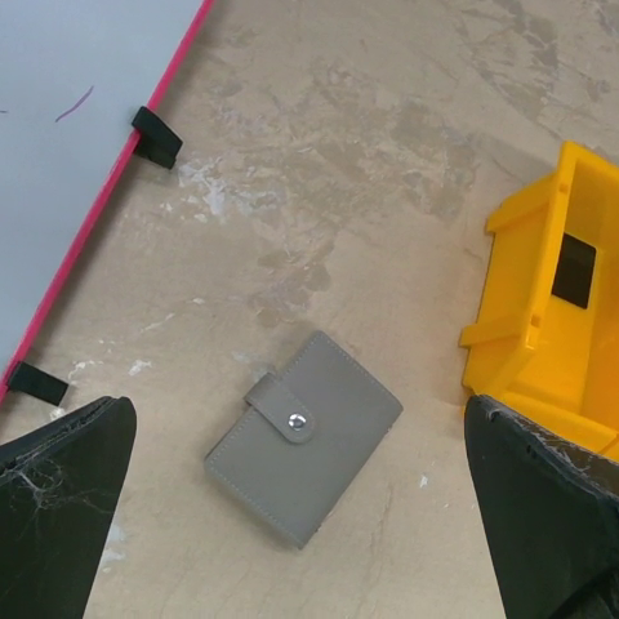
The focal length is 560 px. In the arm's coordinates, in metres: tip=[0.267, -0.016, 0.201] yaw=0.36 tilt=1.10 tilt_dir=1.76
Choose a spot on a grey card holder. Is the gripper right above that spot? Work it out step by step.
Grey card holder: at (292, 451)
Spot straight below the gripper: (208, 431)
Error right in the picture ≈ 0.045 m
Error up in the picture ≈ -0.012 m
Picture right, in the arm's axes = (cos(yaw), sin(yaw)) = (cos(0.36), sin(0.36)) = (0.936, 0.352)
Picture up, in the arm's axes = (-sin(yaw), cos(yaw)) = (-0.352, 0.936)
Move = error right × picture right + error up × picture up = 0.045 × (0.936, 0.352) + (-0.012) × (-0.352, 0.936) = (0.046, 0.005) m
Target = tip + move = (0.267, -0.016) + (0.046, 0.005) = (0.313, -0.011) m
Distance to move = √(0.046² + 0.005²) = 0.046 m
Lined up (within 0.02 m)? 0.046 ≥ 0.02, so no
